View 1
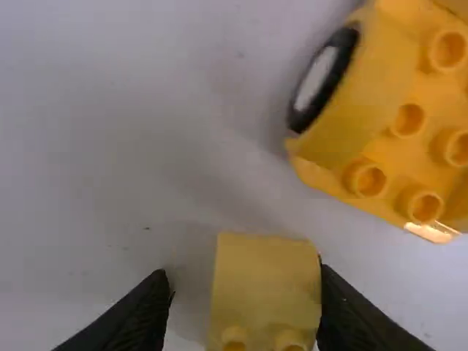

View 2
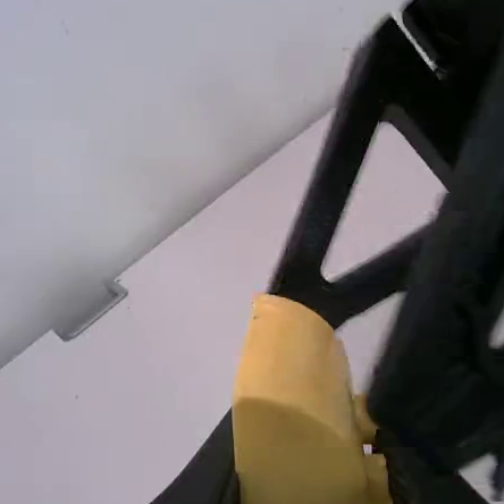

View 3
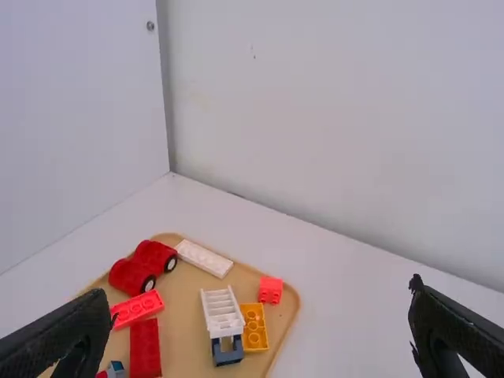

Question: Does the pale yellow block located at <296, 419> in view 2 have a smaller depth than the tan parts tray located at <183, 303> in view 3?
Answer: yes

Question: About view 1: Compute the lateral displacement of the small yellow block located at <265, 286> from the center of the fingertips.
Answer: right 0.6 centimetres

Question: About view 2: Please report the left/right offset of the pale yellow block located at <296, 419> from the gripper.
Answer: left 0.3 centimetres

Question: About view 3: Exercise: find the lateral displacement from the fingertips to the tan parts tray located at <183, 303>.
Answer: left 10.5 centimetres

